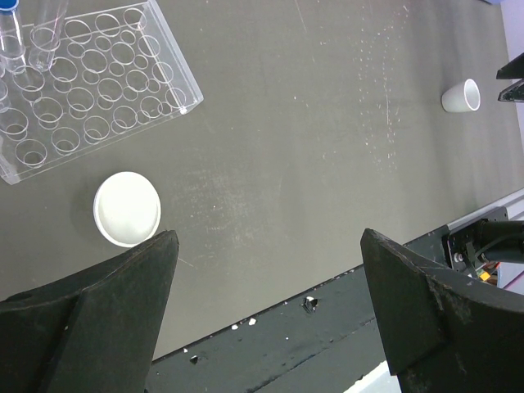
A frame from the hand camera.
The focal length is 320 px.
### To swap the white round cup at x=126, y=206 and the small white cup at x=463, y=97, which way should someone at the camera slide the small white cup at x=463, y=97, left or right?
left

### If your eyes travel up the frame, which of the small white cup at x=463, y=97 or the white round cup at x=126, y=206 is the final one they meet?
the small white cup

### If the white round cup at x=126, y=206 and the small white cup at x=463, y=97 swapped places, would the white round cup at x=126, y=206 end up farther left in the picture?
no

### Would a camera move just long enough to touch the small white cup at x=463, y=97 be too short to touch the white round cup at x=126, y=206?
no

